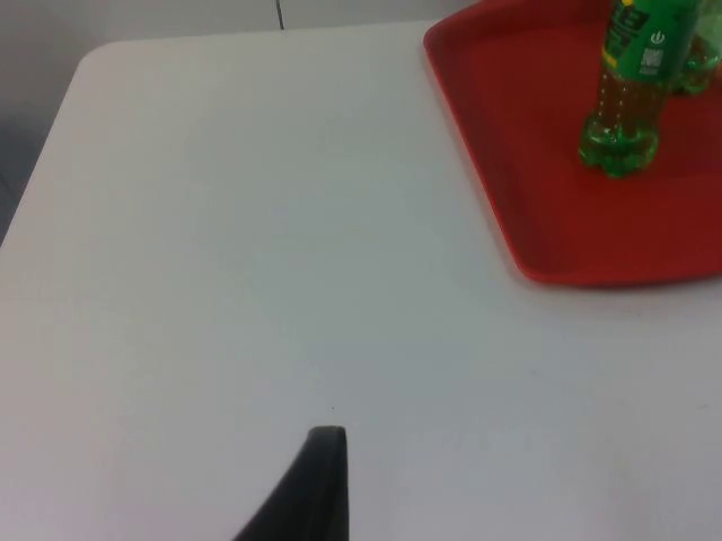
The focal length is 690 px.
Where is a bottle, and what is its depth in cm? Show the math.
Pixel: (645, 50)
Edges: (600, 75), (669, 91)
Size in the image = sqrt((669 - 600)^2 + (91 - 75)^2) = 71 px
True size: about 4.9 cm
Distance = focal length * true size / size in the image = 690 * 4.9 / 71 = 47.6 cm
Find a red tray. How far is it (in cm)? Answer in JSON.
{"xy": [514, 64], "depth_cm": 67.0}
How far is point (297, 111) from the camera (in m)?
0.645
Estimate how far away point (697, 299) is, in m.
0.481
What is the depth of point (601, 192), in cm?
55.2
